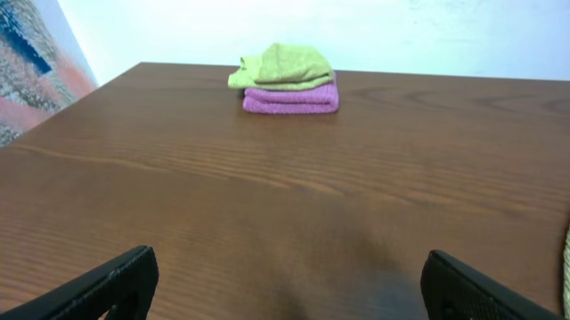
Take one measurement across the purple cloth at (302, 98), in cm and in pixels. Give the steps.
Real span ≈ 14.6 cm
Endpoints: (243, 101), (337, 97)
Span in pixels = √((337 − 243)² + (101 − 97)²) = 94 px
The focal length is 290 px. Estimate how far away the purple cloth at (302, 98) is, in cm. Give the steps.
Depth = focal length × real span ÷ span in pixels = 290 × 14.6 ÷ 94 = 45.0 cm
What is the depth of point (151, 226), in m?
0.300
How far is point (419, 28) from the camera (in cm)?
52.7
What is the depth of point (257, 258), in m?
0.266
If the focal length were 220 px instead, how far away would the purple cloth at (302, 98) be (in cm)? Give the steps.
Depth = focal length × real span ÷ span in pixels = 220 × 14.6 ÷ 94 = 34.2 cm
